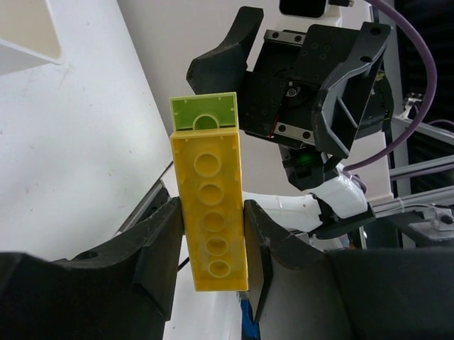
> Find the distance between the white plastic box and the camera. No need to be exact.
0.24 metres.
